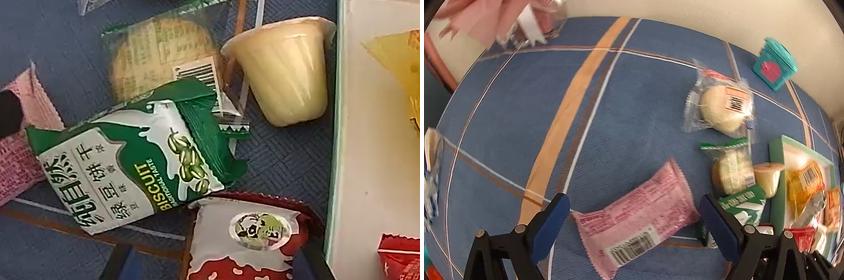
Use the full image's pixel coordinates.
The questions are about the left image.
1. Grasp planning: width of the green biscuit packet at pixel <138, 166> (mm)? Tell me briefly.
42mm or so.
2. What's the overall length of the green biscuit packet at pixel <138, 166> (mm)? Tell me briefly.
Looks like 71mm.
